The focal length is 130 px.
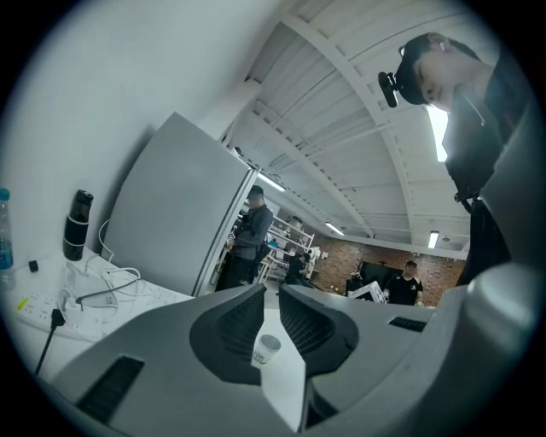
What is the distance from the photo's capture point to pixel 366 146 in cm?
156.0

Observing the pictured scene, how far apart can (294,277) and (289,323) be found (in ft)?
10.150

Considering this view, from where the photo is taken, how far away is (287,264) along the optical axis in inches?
138.93

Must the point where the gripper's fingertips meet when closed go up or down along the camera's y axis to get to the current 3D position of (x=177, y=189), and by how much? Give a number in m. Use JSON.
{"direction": "up", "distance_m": 0.186}

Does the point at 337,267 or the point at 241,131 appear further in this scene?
the point at 337,267

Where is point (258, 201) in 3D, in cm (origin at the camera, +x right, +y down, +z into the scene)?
(-16.0, -19.1, 140.1)

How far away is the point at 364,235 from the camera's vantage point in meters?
4.216

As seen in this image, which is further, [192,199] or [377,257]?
[377,257]

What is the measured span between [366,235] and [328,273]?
6.586ft

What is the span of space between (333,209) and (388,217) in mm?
1647

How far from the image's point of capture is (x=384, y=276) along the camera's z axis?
9.502 ft

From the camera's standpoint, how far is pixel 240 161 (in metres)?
0.665

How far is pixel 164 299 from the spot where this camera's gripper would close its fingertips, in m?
0.585

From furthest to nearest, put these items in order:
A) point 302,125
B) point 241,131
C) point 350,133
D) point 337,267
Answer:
point 337,267 → point 241,131 → point 302,125 → point 350,133

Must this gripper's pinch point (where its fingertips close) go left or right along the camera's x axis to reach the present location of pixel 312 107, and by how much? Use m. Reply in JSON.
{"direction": "right", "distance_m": 0.524}

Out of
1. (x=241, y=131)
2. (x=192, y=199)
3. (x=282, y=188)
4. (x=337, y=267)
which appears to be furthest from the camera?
(x=337, y=267)

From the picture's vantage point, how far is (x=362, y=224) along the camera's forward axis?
3.590 meters

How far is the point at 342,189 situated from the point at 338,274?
3.245 metres

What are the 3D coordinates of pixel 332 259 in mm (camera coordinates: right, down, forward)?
(2289, 1620, 4675)

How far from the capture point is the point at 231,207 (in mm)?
667

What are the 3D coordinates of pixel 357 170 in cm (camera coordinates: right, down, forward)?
(156.9, -89.8, 208.5)

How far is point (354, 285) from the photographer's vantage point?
111.76 inches

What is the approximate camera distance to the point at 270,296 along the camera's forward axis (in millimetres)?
2631

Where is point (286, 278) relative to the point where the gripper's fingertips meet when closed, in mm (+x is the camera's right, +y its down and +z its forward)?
(305, 1437, 2910)

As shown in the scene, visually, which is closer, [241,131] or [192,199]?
[192,199]

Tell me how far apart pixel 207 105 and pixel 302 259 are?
10.805 ft

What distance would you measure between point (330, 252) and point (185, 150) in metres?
5.370
